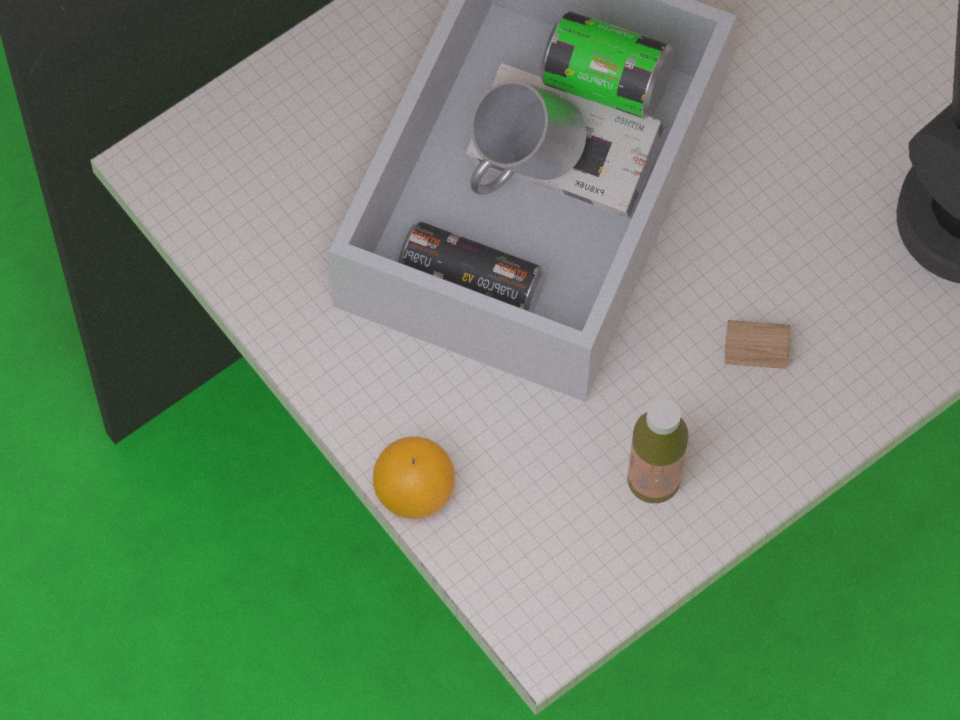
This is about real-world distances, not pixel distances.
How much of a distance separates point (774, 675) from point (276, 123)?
1100mm

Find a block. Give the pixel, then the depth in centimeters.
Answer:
[757,344], 294.1 centimeters

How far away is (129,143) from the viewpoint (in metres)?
3.054

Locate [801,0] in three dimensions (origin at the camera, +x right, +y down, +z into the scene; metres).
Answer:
(0.322, -0.361, 3.125)

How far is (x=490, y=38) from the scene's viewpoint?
310.1 centimetres

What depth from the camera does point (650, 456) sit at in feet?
9.199

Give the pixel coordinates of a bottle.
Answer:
(657, 452)

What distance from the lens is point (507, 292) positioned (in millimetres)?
2936

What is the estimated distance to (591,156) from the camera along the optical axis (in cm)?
296.9

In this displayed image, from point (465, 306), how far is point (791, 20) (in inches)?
19.88

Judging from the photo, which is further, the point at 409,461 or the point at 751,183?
the point at 751,183

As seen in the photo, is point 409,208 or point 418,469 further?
point 409,208

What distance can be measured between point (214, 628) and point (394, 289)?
1.025 metres

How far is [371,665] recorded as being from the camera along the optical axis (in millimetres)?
3787

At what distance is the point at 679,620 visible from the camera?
381.3cm

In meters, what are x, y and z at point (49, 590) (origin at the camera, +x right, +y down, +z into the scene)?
(-0.528, 0.283, 3.824)

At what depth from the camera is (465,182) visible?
3.035 metres

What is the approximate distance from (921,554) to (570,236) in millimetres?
1021
